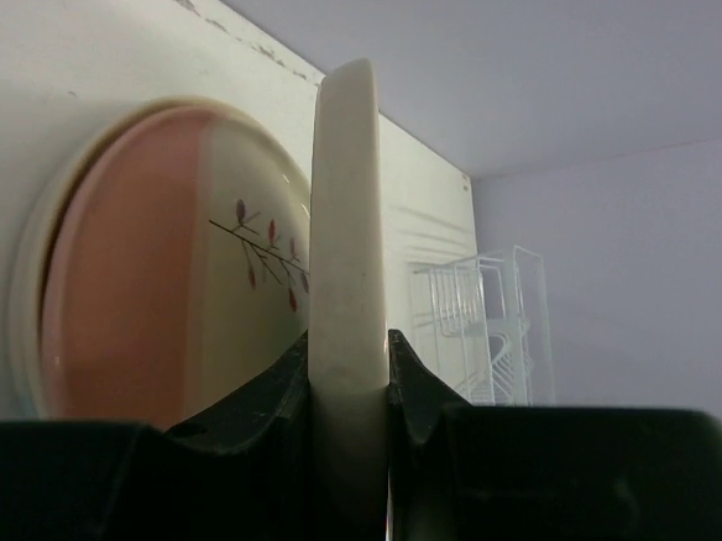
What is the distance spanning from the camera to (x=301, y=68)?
36.7cm

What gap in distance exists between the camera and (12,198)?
17.4 centimetres

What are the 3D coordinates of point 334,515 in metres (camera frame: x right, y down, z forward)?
(-0.005, 0.050, 0.096)

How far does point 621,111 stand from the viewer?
0.596 metres

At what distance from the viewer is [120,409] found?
167 mm

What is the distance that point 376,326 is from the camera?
0.105 m

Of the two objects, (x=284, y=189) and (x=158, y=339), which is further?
(x=284, y=189)

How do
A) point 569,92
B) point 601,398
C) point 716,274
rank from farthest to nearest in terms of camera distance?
point 601,398
point 716,274
point 569,92

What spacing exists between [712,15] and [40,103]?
47.8 cm

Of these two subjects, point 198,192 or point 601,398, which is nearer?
point 198,192

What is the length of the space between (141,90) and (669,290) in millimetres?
841

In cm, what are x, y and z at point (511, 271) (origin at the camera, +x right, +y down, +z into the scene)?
(15.8, 0.1, 50.4)

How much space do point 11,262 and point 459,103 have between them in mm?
439

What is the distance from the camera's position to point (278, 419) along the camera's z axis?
0.253ft

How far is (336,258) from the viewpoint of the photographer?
11.1 cm

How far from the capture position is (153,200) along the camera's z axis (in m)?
0.191

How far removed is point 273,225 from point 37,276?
0.129 metres

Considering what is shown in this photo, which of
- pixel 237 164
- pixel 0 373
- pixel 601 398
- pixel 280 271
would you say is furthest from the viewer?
pixel 601 398

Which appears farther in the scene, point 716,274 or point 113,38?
point 716,274

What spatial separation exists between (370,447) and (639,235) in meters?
0.855

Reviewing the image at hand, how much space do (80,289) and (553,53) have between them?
1.375 feet

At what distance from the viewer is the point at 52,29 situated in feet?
0.639

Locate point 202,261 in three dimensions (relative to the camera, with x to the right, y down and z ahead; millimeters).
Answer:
(-69, -4, 212)
